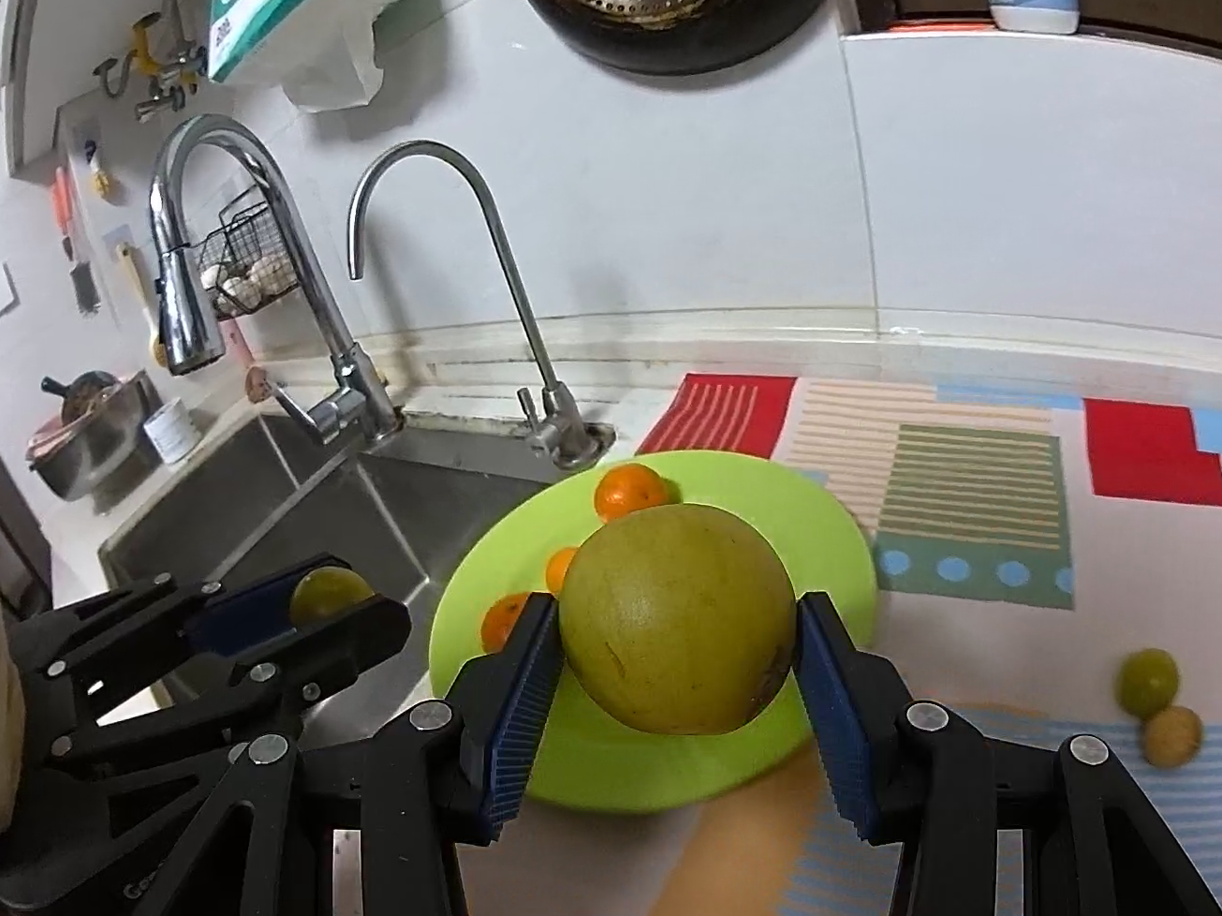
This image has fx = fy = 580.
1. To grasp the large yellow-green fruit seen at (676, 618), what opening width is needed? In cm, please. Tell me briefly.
It's about 4.5 cm across.
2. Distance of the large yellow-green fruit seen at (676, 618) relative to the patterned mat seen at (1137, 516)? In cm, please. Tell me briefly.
They're about 29.6 cm apart.
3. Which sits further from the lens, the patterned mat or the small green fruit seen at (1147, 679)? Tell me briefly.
The patterned mat is the more distant one.
